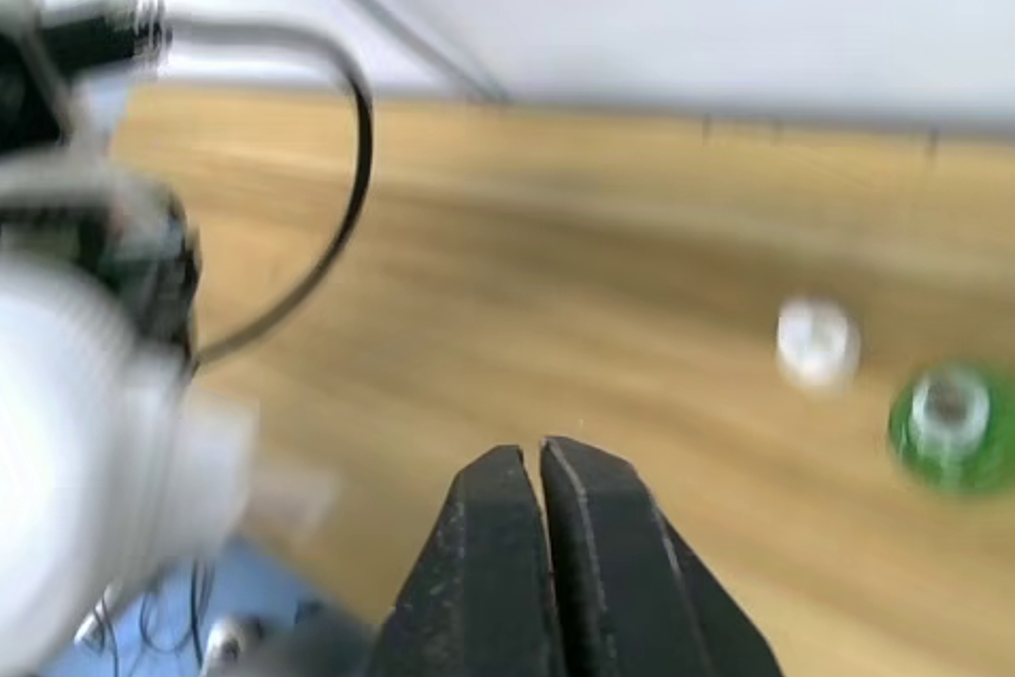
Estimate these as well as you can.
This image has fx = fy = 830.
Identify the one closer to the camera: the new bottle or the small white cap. the new bottle
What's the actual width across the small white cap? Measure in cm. 3.1 centimetres
